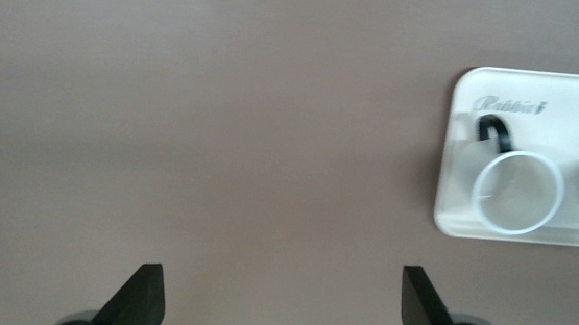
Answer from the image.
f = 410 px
**Question:** What's the remaining forward stroke to the handle?
Options: 12 in | 22 in
**Answer:** 12 in

**Question:** remaining end effector advance to the cup?
Options: 13 in | 7 in
**Answer:** 13 in

**Question:** Should you shift left or right to be lined up with the handle?
Options: left | right
**Answer:** right

**Question:** How far must the arm move sideways so the gripper is aligned with the cup?
Options: 11 in right | 11 in left
**Answer:** 11 in right

**Question:** End effector frame, image vertical: up or down toward the handle?
Options: down | up
**Answer:** up

